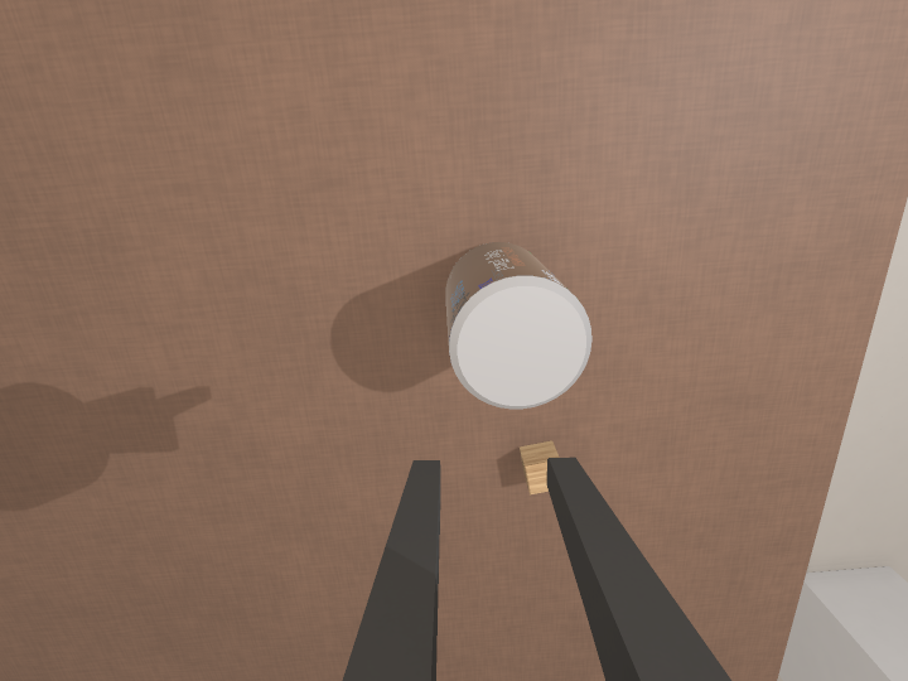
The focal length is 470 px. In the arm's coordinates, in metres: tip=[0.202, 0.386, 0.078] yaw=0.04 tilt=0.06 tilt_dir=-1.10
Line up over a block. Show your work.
Block: at (537, 464)
Going straight down, the gripper lands at: (466, 321)
Gap right in the image ≈ 0.058 m
Gap up in the image ≈ -0.146 m
Image right, in the arm's axes = (cos(yaw), sin(yaw)) = (cos(0.04), sin(0.04)) = (0.999, 0.040)
Image up, in the arm's axes = (-sin(yaw), cos(yaw)) = (-0.040, 0.999)
Move = gap right × image right + gap up × image up = 0.058 × (0.999, 0.040) + (-0.146) × (-0.040, 0.999) = (0.064, -0.144) m
Goal = tip + move = (0.202, 0.386) + (0.064, -0.144) = (0.266, 0.242) m
Length of the move = √(0.064² + (-0.144)²) = 0.158 m
Lined up before moving (within 0.02 m)? 0.158 ≥ 0.02, so no
